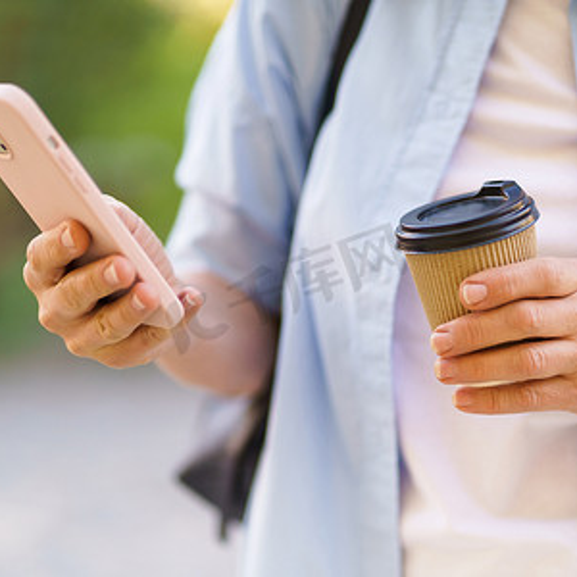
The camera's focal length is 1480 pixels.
Q: What is the maximum extent of the black plastic lid, in mm? No need to be exact. Say it as you would aloud.
A: Seventy-one millimetres.
